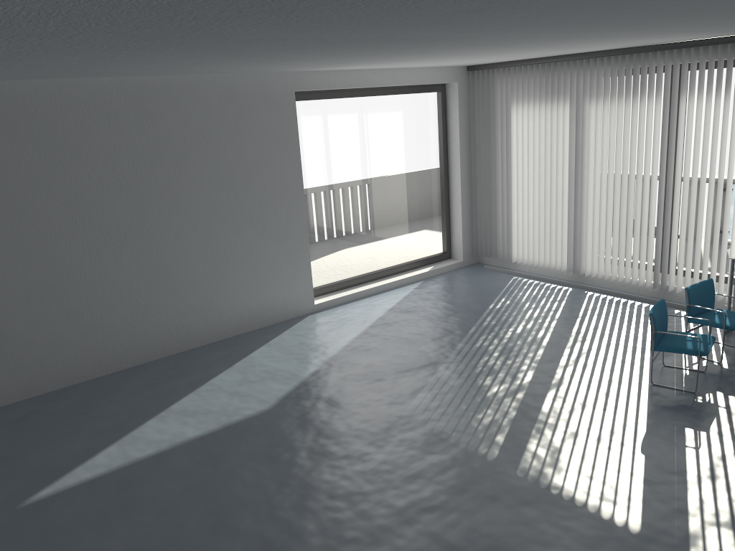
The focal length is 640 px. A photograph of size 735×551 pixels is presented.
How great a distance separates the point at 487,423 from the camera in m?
5.55

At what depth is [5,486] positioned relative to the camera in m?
5.11

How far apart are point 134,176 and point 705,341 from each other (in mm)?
6072

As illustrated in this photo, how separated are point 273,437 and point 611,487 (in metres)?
2.76

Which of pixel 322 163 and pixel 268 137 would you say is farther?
pixel 322 163

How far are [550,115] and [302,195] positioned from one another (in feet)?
12.2

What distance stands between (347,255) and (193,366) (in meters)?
3.12

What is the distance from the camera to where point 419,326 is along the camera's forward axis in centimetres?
801

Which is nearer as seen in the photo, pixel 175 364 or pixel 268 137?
pixel 175 364

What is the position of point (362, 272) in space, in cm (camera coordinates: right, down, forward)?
(-7, -4, 973)

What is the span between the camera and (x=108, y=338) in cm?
714

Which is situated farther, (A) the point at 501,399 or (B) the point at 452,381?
(B) the point at 452,381

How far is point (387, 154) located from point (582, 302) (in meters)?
3.57

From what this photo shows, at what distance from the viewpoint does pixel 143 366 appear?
7341mm

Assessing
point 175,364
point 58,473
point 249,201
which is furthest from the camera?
point 249,201

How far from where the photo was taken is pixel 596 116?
841 cm

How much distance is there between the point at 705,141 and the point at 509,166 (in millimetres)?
2922

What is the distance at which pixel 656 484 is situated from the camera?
455 cm

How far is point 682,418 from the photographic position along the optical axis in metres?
5.41

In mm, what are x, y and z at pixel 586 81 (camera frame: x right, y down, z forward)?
(2911, -2586, 8477)

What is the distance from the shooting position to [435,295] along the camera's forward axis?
9240mm

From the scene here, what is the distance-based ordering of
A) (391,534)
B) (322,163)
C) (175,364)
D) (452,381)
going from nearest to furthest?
(391,534)
(452,381)
(175,364)
(322,163)

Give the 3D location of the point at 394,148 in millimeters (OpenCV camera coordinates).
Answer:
(411, -1944, 9713)
